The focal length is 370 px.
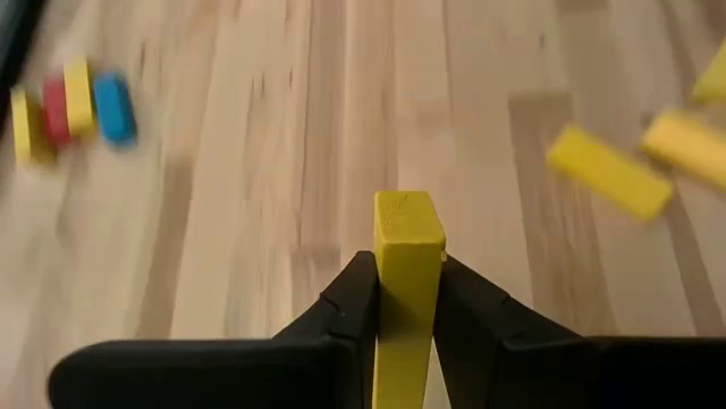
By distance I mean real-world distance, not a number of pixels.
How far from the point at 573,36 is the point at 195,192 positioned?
13.19 inches

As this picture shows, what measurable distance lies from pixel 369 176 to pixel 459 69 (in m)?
0.117

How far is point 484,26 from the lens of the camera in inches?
12.23

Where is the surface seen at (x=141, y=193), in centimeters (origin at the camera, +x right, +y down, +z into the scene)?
(-19.6, -1.2, 31.8)

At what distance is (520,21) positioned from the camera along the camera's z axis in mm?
306

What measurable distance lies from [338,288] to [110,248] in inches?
12.16

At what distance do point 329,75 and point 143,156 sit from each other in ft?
0.602

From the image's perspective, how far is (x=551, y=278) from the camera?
24.1 centimetres

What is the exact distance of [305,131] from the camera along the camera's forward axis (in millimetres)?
309

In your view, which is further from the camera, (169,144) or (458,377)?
(169,144)

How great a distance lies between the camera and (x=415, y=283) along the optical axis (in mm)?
87

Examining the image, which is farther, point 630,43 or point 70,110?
point 70,110

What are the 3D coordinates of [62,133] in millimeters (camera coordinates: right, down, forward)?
(-282, -69, 338)

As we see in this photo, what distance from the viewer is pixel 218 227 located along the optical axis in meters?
0.295

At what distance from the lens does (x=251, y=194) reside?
0.299m

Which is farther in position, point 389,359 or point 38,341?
point 38,341

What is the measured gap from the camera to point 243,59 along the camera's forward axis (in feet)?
1.131

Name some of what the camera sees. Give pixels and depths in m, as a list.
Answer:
- yellow block [410, 256]: 0.085 m
